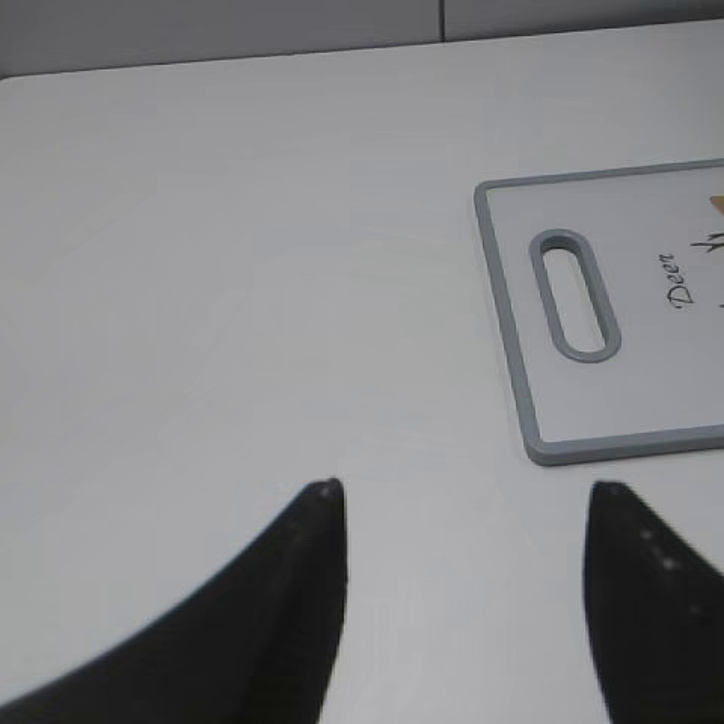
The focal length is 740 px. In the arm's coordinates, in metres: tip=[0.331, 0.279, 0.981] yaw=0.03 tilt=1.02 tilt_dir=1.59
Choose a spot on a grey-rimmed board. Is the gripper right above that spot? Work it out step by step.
Grey-rimmed board: at (598, 444)
Going straight down, the gripper lands: below the image
Offset right in the image: about 0.076 m
Offset up in the image: about 0.145 m
Image right, in the arm's axes = (cos(yaw), sin(yaw)) = (cos(0.03), sin(0.03)) = (1.000, 0.030)
Image up, in the arm's axes = (-sin(yaw), cos(yaw)) = (-0.030, 1.000)
Move = offset right * image right + offset up * image up = 0.076 * (1.000, 0.030) + 0.145 * (-0.030, 1.000) = (0.072, 0.147) m
Target = tip + move = (0.331, 0.279) + (0.072, 0.147) = (0.403, 0.426) m
Length of the move = sqrt(0.072^2 + 0.147^2) = 0.164 m
Lined up (within 0.02 m)? 0.164 >= 0.02, so no
